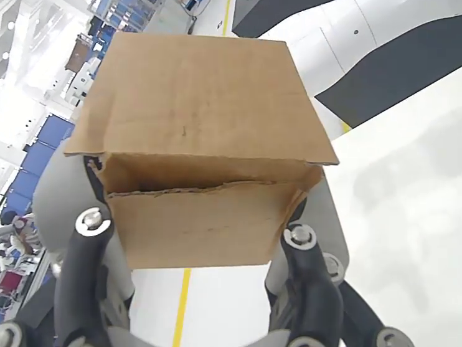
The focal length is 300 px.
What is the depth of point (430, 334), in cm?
43.4
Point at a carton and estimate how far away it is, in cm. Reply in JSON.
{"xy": [196, 110], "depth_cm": 10.7}
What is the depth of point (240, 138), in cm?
9.9
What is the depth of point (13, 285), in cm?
286.1
